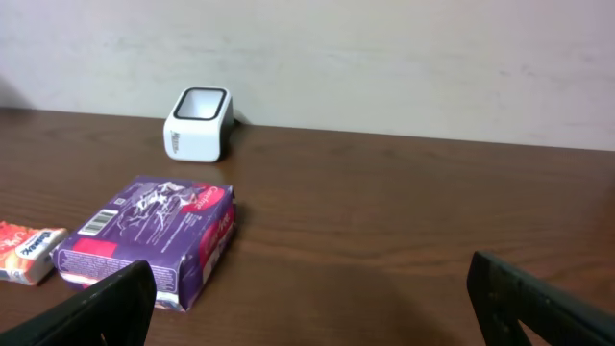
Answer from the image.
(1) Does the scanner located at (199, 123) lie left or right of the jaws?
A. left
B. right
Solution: A
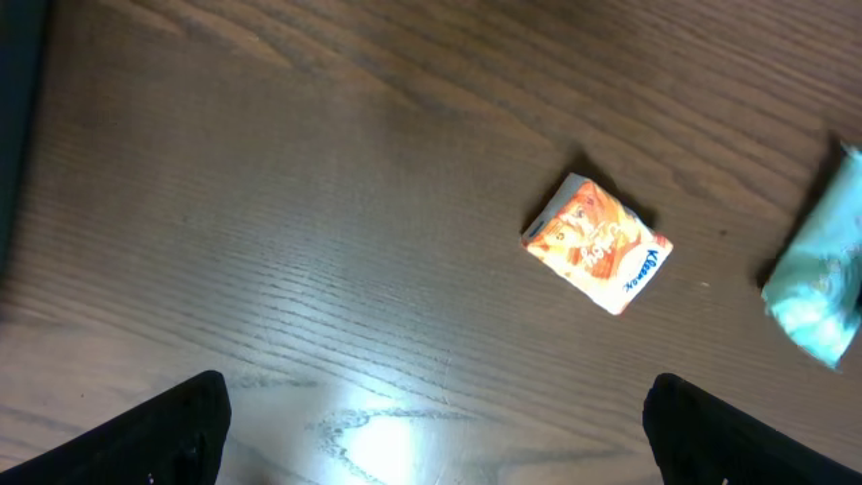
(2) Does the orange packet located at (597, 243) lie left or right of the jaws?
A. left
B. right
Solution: B
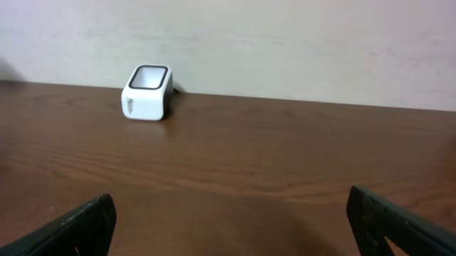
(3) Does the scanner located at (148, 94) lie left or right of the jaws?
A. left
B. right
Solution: A
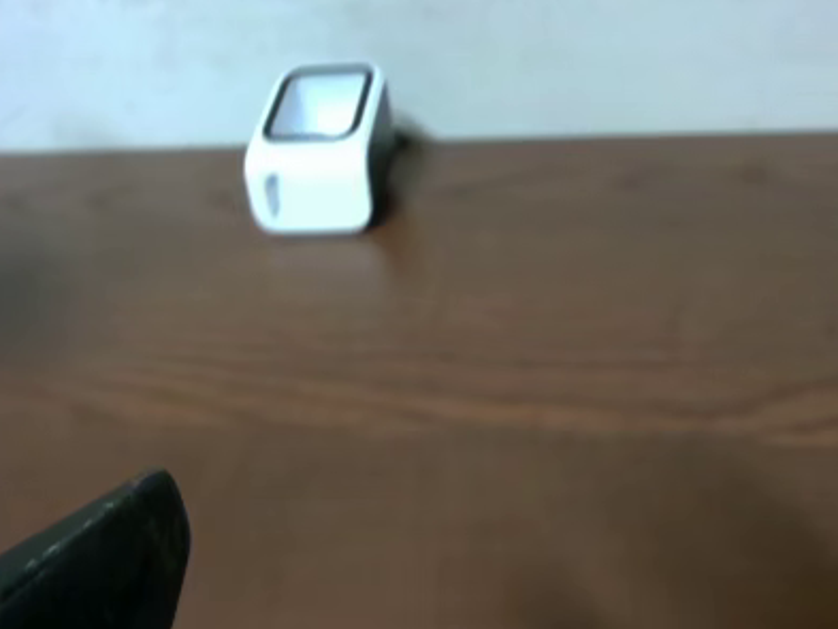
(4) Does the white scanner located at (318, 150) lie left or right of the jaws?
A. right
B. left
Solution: B
